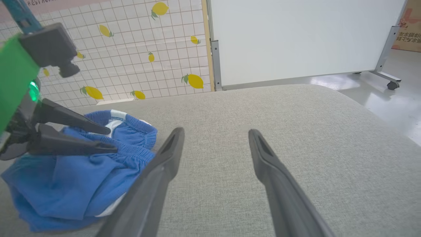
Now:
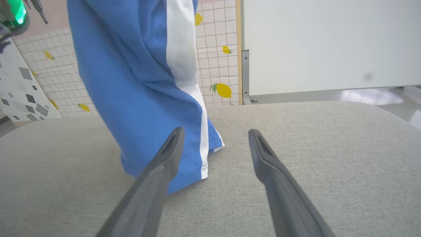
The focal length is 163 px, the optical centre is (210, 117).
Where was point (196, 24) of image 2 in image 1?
[162, 14]
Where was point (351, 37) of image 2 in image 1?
[311, 26]
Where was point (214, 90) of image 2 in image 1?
[186, 81]
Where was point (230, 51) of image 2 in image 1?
[198, 41]
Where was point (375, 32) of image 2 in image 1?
[332, 21]
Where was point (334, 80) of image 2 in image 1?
[298, 68]
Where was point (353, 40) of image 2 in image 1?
[313, 30]
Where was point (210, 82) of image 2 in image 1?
[181, 73]
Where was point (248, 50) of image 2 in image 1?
[217, 41]
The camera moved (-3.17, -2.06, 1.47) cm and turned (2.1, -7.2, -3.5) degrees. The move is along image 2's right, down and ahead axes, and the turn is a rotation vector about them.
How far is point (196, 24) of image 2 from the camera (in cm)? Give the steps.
Same point in image 1: (162, 14)
Lens distortion: small
With the camera's turn undone = (162, 14) rotated by (-2.1, 7.2, 3.5) degrees = (190, 23)
Parallax in x = 190 - 196 = -6 px, too small to triangulate
Depth by eye ≈ 74.1 cm
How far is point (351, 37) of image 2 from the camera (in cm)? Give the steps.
Same point in image 1: (311, 26)
Lens distortion: too large to triangulate
Depth by eye ≈ 85.9 cm
